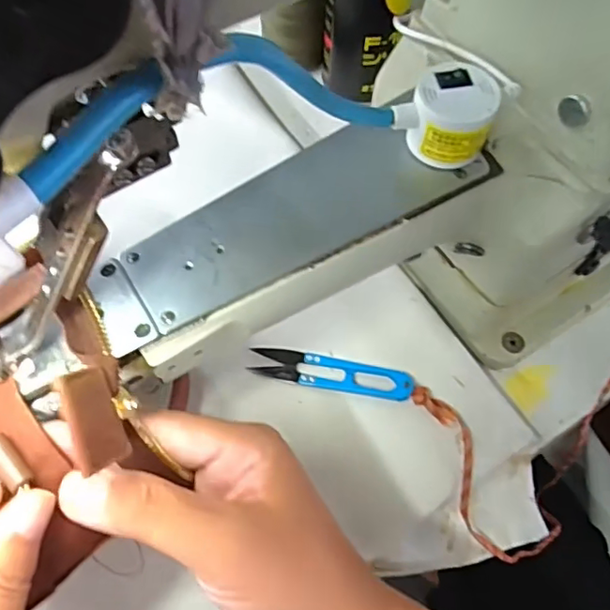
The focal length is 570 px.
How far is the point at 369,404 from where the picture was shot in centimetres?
34.9

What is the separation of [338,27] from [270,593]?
15.69 inches

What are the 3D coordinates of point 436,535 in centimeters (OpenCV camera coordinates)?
(7.9, 13.8, 33.9)

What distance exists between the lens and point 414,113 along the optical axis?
0.816ft

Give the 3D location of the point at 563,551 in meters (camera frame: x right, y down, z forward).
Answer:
(0.220, 0.210, 0.483)

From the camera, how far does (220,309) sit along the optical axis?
235mm

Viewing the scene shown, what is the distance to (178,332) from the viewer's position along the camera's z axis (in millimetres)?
231

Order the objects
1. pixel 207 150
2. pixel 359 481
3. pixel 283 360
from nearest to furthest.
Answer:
pixel 359 481, pixel 283 360, pixel 207 150

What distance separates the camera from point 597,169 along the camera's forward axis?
0.257m

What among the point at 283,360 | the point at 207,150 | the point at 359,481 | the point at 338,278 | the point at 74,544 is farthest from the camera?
the point at 207,150

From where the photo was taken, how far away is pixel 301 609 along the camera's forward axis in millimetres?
207

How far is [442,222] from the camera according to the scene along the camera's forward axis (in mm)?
276

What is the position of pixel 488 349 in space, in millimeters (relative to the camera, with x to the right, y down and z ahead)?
(124, 30, 382)

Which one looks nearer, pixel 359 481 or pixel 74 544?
pixel 74 544

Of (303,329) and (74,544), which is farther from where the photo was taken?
(303,329)

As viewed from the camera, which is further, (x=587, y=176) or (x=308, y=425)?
(x=308, y=425)

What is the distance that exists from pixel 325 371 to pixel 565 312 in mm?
177

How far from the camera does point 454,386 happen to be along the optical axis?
0.354m

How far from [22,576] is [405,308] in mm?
263

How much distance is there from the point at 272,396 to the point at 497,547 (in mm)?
166

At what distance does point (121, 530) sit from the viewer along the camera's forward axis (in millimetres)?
198

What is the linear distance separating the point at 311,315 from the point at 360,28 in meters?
0.227

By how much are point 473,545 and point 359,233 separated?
0.704ft
